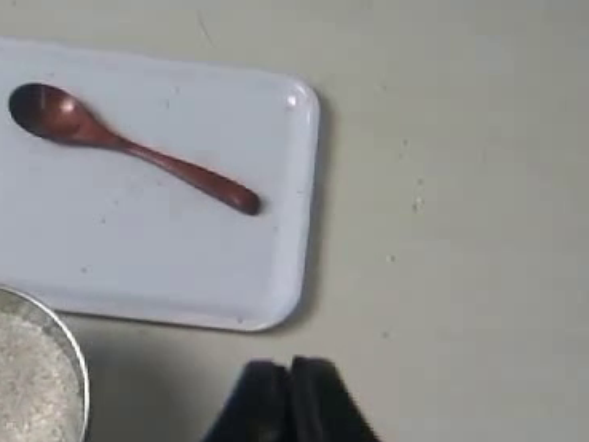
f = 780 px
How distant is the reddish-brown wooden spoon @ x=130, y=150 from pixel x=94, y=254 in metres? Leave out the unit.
0.076
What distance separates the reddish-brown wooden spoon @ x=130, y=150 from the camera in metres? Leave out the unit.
0.517
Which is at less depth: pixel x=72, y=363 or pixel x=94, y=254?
pixel x=72, y=363
